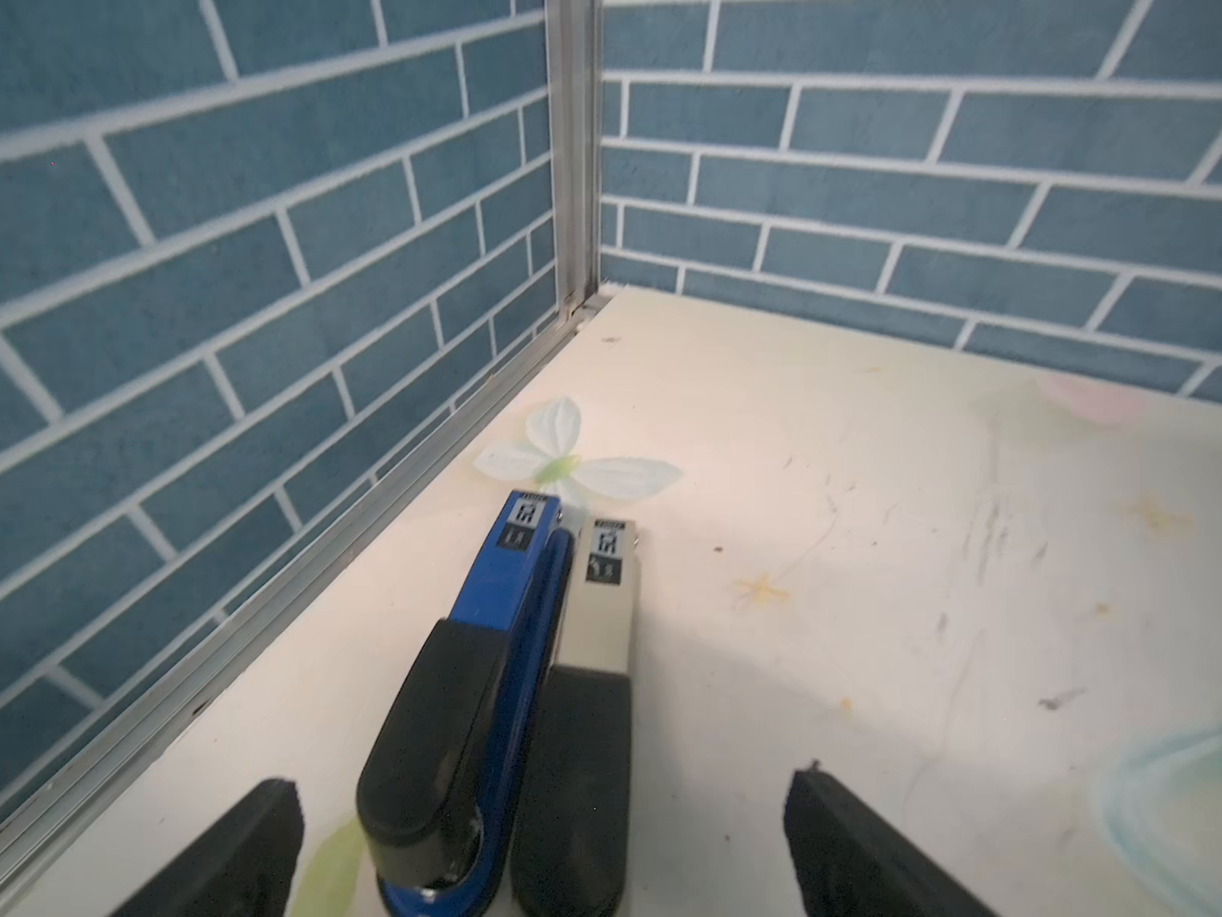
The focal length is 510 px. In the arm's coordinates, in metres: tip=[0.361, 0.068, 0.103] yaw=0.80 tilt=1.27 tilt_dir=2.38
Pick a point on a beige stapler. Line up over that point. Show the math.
Beige stapler: at (606, 605)
Spot straight below the gripper: (550, 847)
Error right in the picture ≈ 0.020 m
Error up in the picture ≈ 0.073 m
Picture right, in the arm's axes = (cos(yaw), sin(yaw)) = (cos(0.80), sin(0.80)) = (0.697, 0.717)
Picture up, in the arm's axes = (-sin(yaw), cos(yaw)) = (-0.717, 0.697)
Move = error right * picture right + error up * picture up = 0.020 * (0.697, 0.717) + 0.073 * (-0.717, 0.697) = (-0.038, 0.065) m
Target = tip + move = (0.361, 0.068) + (-0.038, 0.065) = (0.323, 0.133) m
Distance to move = sqrt((-0.038)^2 + 0.065^2) = 0.075 m
Already lined up (within 0.02 m)? 0.075 >= 0.02, so no
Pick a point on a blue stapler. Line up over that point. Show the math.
Blue stapler: at (507, 578)
Spot straight below the gripper: (550, 847)
Error right in the picture ≈ -0.017 m
Error up in the picture ≈ 0.087 m
Picture right, in the arm's axes = (cos(yaw), sin(yaw)) = (cos(0.80), sin(0.80)) = (0.697, 0.717)
Picture up, in the arm's axes = (-sin(yaw), cos(yaw)) = (-0.717, 0.697)
Move = error right * picture right + error up * picture up = -0.017 * (0.697, 0.717) + 0.087 * (-0.717, 0.697) = (-0.074, 0.048) m
Target = tip + move = (0.361, 0.068) + (-0.074, 0.048) = (0.287, 0.116) m
Distance to move = sqrt((-0.074)^2 + 0.048^2) = 0.088 m
Already lined up (within 0.02 m)? 0.088 >= 0.02, so no
